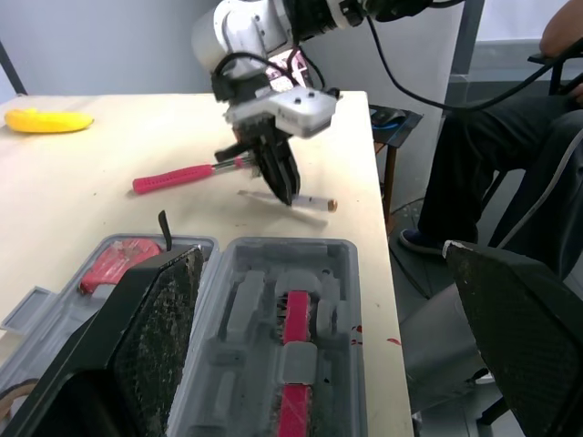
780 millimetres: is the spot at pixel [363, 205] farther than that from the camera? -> no
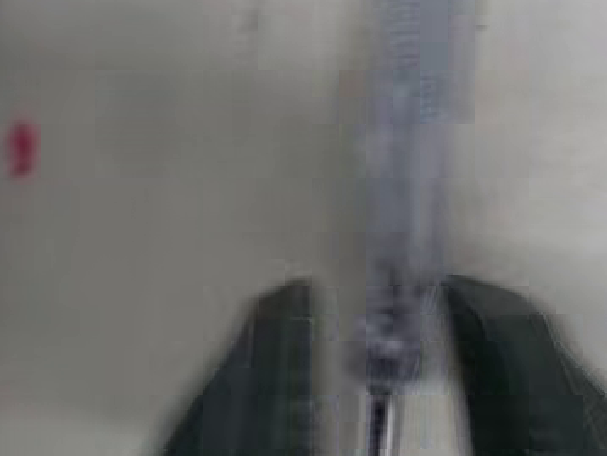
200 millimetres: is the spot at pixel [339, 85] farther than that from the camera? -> no
